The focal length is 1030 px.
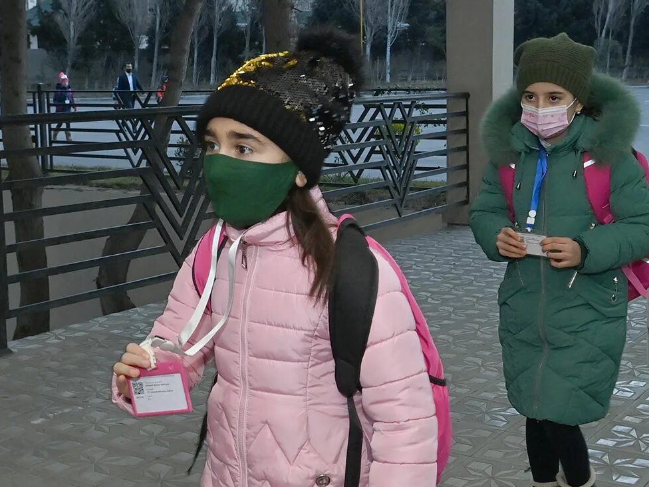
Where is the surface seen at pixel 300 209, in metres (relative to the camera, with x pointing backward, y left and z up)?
(-1.71, 0.04, 0.06)

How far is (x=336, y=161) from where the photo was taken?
12108 mm

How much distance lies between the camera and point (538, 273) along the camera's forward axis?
112 inches

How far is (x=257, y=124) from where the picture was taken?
1.66 m

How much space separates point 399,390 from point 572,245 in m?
1.18

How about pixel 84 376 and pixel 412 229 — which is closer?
pixel 84 376

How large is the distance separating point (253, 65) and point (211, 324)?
1.50 ft

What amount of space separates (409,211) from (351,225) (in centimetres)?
807

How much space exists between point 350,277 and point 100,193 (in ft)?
42.6

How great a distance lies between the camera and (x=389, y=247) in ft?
28.6

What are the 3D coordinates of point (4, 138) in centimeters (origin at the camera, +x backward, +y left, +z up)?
(-1295, 386, 127)

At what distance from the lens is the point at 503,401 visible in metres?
4.58

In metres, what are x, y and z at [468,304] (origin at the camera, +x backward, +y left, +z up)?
(-6.47, -0.91, -0.39)

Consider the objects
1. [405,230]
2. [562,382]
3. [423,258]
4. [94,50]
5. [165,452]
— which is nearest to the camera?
[562,382]

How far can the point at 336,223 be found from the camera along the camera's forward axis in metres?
1.75

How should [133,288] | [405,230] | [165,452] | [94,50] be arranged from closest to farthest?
[165,452] < [133,288] < [405,230] < [94,50]

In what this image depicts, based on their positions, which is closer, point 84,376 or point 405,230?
point 84,376

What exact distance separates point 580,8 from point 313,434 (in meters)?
13.3

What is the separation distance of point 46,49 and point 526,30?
32.1 m

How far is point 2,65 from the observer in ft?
38.7

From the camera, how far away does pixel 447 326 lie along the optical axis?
19.5ft

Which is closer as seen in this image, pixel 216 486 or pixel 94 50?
pixel 216 486

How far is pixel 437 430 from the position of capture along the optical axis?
1.69 m
